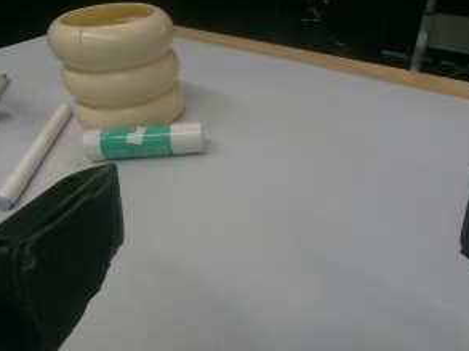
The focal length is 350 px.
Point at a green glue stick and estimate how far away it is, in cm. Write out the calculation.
Pixel: (175, 138)
Opposite edges: (82, 146), (202, 137)
Span in pixels = sqrt((202 - 82)^2 + (146 - 137)^2) = 120 px
Real span: about 9.6 cm
Distance from the camera = focal length * real span / span in pixels = 350 * 9.6 / 120 = 28.0 cm
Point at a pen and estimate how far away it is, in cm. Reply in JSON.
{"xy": [12, 188], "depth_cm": 25.0}
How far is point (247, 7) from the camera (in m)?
1.53
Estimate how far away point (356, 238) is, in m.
0.22
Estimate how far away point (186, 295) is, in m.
0.19
